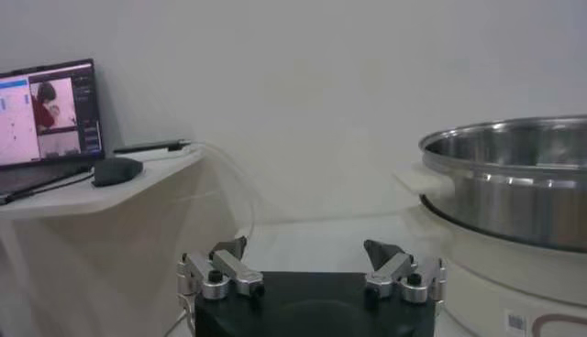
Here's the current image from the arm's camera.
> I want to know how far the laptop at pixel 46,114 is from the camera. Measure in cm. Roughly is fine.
73 cm
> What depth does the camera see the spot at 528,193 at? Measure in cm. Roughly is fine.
25 cm
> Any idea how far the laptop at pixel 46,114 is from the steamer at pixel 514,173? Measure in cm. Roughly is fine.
94 cm
